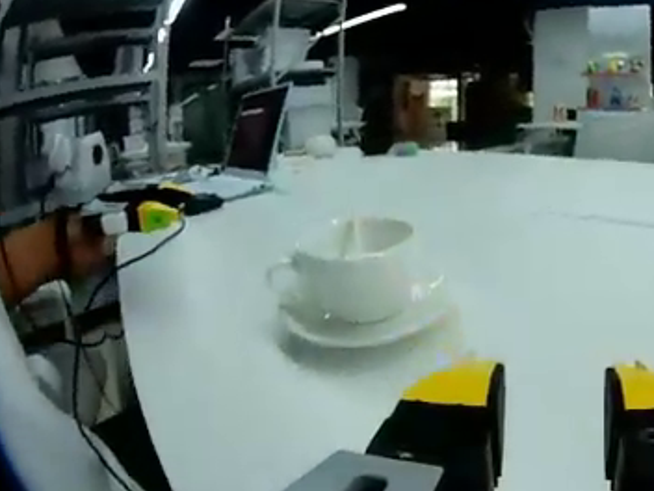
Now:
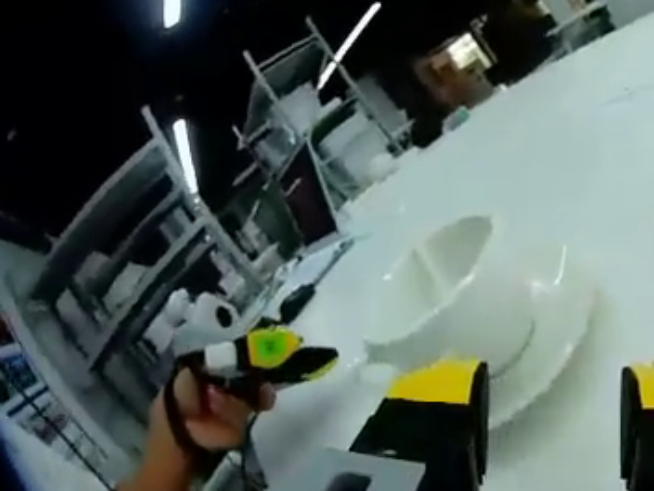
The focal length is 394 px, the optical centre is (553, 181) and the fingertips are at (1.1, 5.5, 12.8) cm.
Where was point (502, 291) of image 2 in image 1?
[395, 274]
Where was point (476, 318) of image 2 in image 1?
[371, 281]
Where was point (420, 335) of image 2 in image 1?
[331, 265]
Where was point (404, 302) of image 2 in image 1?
[329, 240]
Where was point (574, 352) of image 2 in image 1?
[419, 335]
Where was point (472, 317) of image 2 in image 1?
[369, 278]
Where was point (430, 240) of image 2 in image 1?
[364, 218]
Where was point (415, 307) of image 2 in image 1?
[332, 247]
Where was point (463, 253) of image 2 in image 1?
[381, 238]
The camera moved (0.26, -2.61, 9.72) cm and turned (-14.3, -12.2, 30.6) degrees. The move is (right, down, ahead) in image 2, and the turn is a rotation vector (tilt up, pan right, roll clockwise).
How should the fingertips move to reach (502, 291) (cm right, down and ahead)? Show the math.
Same point in image 1: (395, 274)
Lens distortion: too large to triangulate
Estimated depth ≈ 17.3 cm
Right of the camera ≈ -2.3 cm
Down from the camera ≈ 5.0 cm
From the fingertips = (right, down, depth) − fingertips = (-2.3, 5.0, 17.3) − (1.1, 5.5, 12.8) = (-3.4, -0.5, 4.5) cm
Between the fingers? no
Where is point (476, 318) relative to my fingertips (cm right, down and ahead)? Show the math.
Same point in image 1: (371, 281)
Lens distortion: too large to triangulate
Estimated depth ≈ 16.2 cm
Right of the camera ≈ -3.3 cm
Down from the camera ≈ 6.0 cm
From the fingertips = (right, down, depth) − fingertips = (-3.3, 6.0, 16.2) − (1.1, 5.5, 12.8) = (-4.4, 0.5, 3.4) cm
Between the fingers? no
